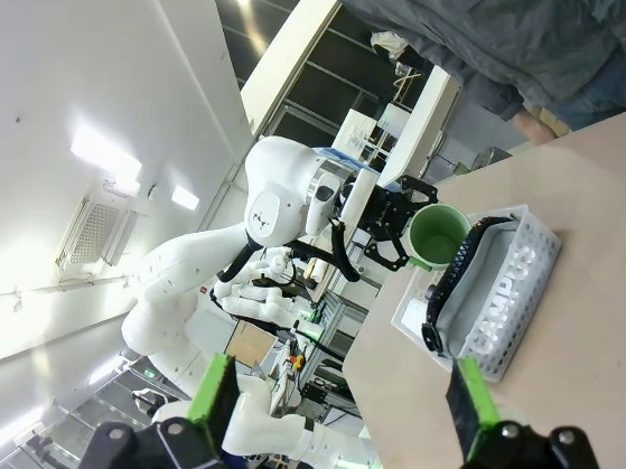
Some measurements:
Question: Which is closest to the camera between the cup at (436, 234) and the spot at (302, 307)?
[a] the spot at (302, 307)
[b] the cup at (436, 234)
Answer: [b]

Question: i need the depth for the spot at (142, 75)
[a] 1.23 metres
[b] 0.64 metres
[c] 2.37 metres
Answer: [c]

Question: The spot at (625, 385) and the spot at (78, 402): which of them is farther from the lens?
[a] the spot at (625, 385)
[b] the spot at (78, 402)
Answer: [b]

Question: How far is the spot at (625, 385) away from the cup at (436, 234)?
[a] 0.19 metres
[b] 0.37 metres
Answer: [b]

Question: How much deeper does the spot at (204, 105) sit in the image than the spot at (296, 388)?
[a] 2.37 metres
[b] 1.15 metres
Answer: [b]

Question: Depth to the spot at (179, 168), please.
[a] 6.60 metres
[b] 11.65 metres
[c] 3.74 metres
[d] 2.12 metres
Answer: [c]

